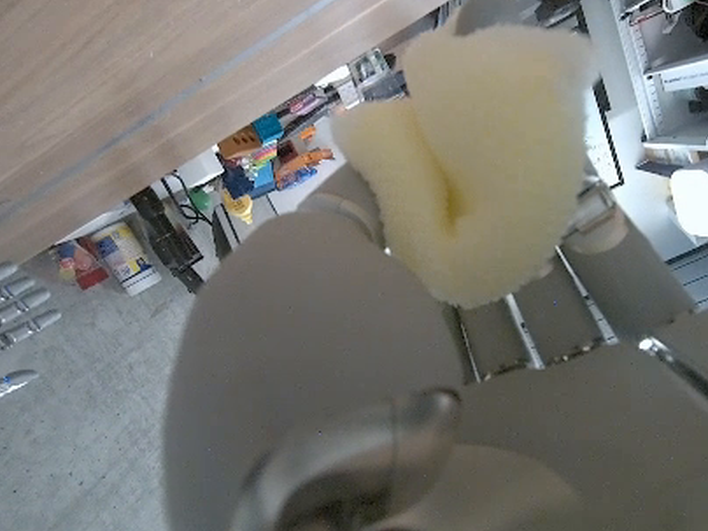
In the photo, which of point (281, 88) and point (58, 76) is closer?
point (58, 76)

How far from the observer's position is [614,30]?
6.288ft

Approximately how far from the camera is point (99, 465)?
3.707 ft

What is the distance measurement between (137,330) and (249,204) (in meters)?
0.54

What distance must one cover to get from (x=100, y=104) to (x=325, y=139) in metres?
2.10

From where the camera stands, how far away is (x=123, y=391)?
1.28 meters

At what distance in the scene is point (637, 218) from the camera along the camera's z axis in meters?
2.21

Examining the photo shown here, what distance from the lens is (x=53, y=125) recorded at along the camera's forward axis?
0.38m

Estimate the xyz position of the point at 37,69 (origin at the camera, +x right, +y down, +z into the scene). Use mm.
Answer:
(-206, -119, 292)

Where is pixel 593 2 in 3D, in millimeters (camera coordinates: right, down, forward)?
(1279, -1292, 1924)

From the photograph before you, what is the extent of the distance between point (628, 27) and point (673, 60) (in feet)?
0.94

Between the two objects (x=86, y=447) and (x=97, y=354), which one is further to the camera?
(x=97, y=354)

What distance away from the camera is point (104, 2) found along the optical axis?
0.845 ft

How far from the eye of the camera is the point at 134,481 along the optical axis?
118.5 cm

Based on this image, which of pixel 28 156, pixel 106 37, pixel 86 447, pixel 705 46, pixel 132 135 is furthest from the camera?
pixel 705 46

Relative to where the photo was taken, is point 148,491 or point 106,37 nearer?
point 106,37

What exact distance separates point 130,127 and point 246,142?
0.49 m

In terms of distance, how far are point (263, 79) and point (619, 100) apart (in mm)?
2261

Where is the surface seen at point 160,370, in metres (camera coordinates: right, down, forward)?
(-0.637, 0.326, 1.413)

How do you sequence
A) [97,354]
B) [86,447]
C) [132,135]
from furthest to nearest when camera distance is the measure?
[97,354] > [86,447] > [132,135]

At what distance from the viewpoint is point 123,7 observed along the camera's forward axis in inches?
10.65

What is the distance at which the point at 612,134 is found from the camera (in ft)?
6.86

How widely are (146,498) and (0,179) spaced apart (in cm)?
104.7
